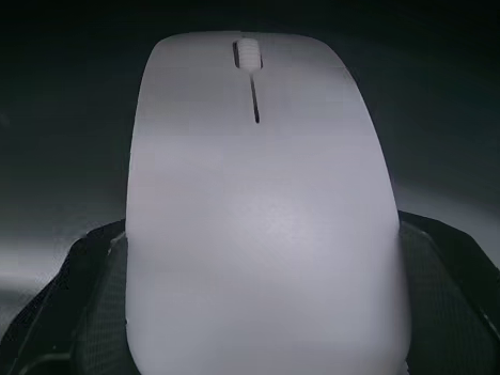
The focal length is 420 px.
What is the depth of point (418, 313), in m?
0.078
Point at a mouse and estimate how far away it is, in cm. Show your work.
Pixel: (267, 301)
Edges: (126, 226), (399, 226)
Size in the image = 399 - 126 = 273 px
True size ≈ 5.5 cm
Distance from the camera = focal length × true size / size in the image = 420 × 5.5 / 273 = 8.5 cm
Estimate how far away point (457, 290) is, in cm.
6.5
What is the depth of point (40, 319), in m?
0.064
